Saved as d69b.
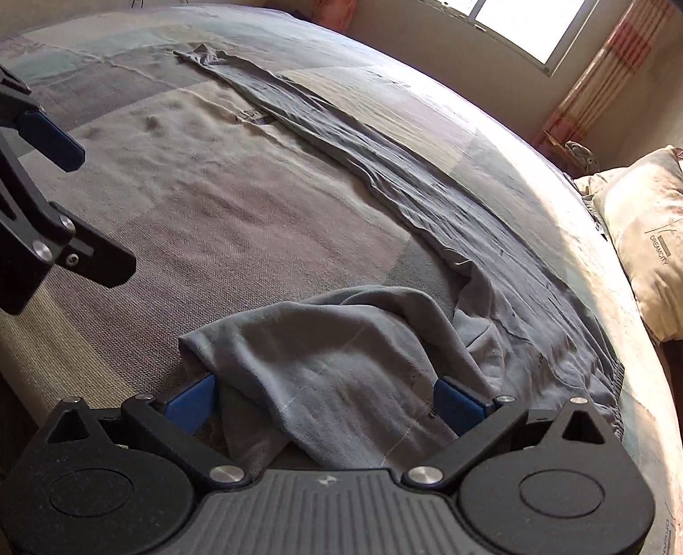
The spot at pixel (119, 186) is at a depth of 21.7 cm.
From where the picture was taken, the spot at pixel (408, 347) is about 16.2 cm away.
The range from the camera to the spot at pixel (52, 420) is 5.6 cm.
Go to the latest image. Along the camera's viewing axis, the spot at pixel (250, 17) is 89.3 cm out.
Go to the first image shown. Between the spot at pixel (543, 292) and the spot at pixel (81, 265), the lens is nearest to the spot at pixel (81, 265).
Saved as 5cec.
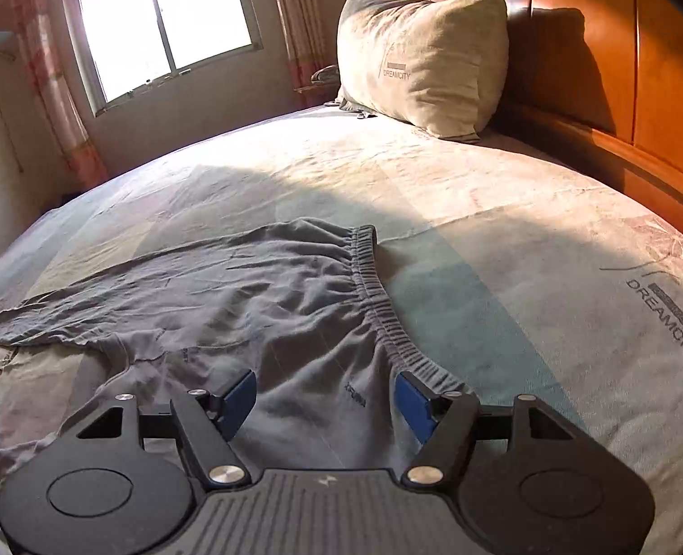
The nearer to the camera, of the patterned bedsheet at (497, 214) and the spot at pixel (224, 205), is the patterned bedsheet at (497, 214).
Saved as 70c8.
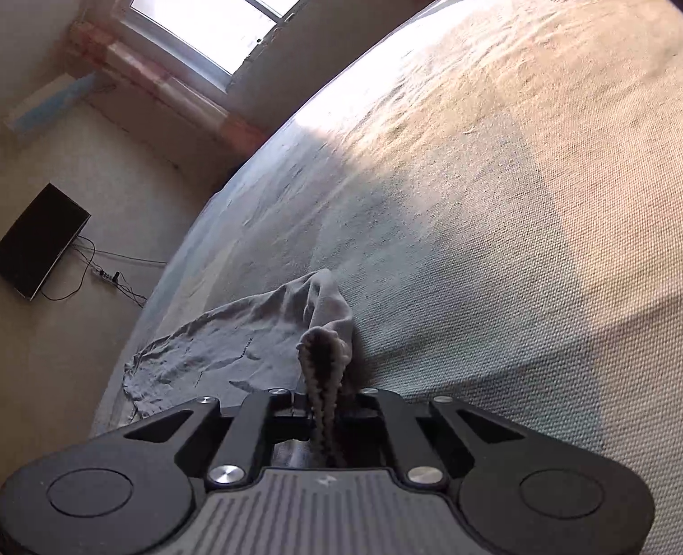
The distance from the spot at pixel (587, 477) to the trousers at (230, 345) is 26.4 cm.
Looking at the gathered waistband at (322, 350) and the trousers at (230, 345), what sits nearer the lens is the gathered waistband.
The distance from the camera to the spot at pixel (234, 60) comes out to 214.0 cm.
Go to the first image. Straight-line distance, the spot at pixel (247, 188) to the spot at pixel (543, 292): 34.7 cm.
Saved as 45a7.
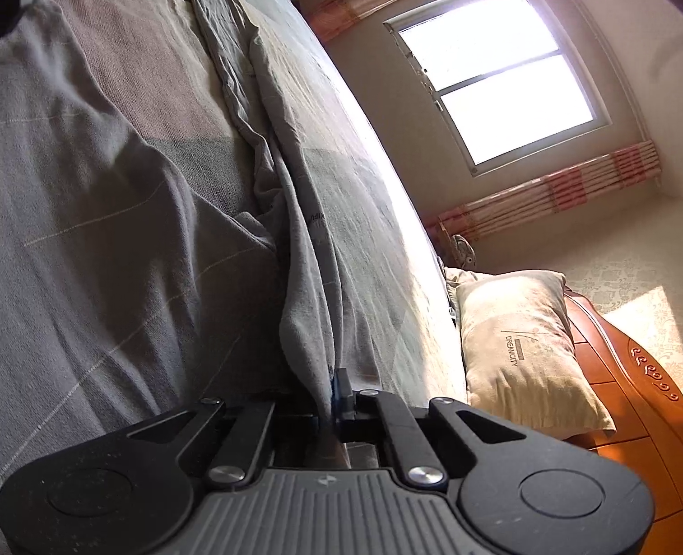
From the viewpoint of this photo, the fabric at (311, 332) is 12.2 cm away.
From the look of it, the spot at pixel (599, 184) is 192.3 cm from the camera.
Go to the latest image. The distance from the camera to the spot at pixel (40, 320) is 6.8 cm.
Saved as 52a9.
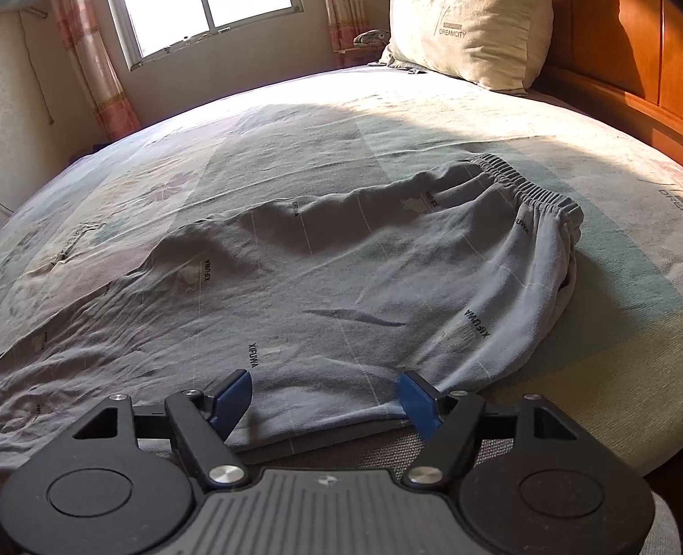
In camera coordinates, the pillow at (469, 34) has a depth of 57.0 cm.
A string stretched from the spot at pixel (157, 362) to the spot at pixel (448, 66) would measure 89.9 cm.
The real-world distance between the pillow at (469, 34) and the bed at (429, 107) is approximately 28.5 cm.
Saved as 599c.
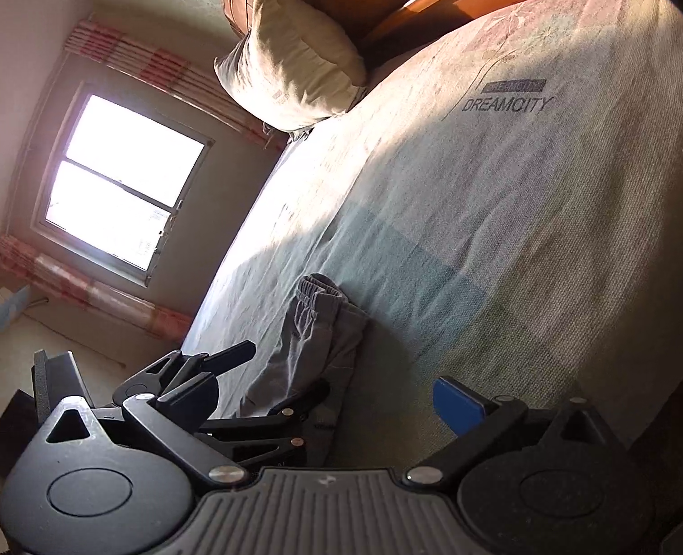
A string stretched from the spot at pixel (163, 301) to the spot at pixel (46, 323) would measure 123.5 cm.
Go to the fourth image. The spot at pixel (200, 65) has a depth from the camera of 21.7 cm.
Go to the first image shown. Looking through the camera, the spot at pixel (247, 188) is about 26.8 cm away.
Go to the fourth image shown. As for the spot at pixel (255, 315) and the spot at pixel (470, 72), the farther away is the spot at pixel (470, 72).
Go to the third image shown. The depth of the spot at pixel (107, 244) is 187.8 cm.
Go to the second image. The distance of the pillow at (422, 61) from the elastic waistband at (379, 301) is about 55.1 cm.
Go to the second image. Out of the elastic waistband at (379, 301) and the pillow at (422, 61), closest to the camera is the elastic waistband.
